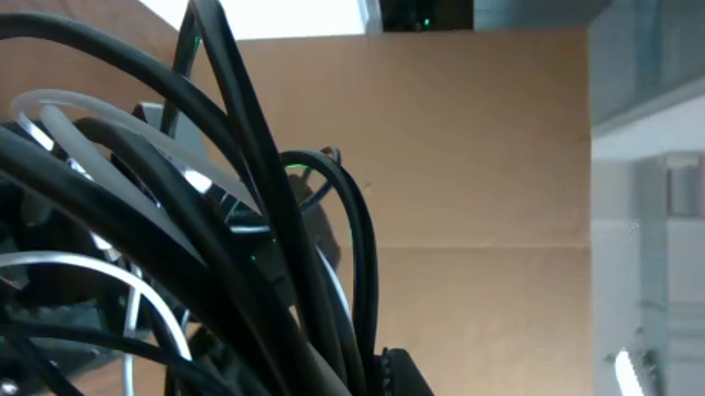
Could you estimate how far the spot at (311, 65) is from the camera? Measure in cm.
97.7 centimeters.

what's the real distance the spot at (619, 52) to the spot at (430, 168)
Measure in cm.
180.5 centimeters.

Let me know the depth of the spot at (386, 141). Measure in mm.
953 millimeters.

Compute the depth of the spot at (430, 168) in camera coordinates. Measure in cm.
94.1 centimeters.

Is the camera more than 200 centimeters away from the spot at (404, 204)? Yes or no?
No.

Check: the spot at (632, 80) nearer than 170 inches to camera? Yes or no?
Yes.

